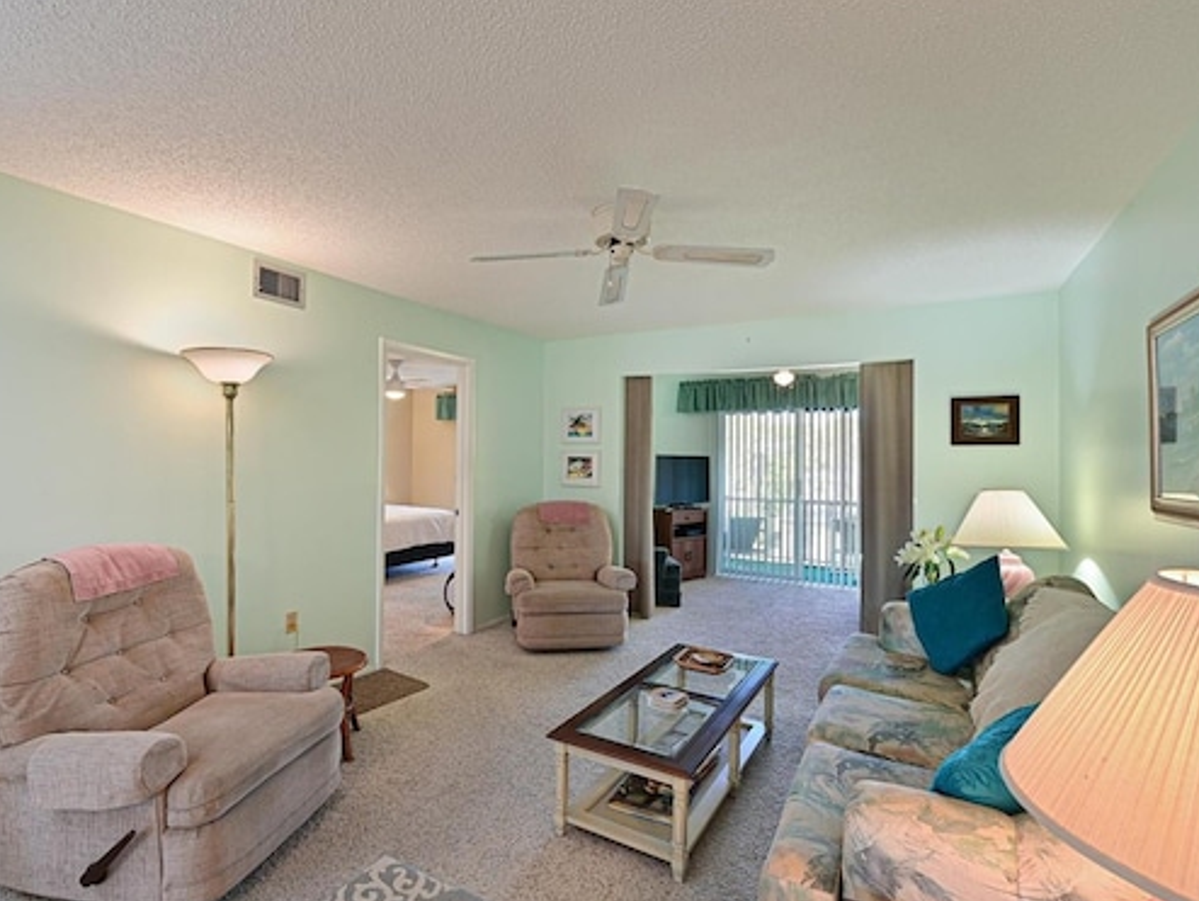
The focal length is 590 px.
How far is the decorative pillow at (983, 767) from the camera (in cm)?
135.4
